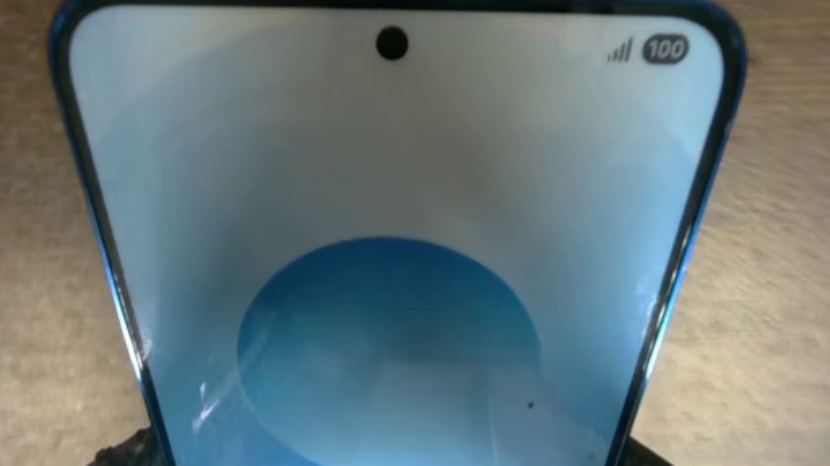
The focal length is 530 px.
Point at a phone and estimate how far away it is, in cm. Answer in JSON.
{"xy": [397, 168], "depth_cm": 6.2}
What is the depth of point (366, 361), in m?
0.075
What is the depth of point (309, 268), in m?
0.069
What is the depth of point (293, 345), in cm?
7.3
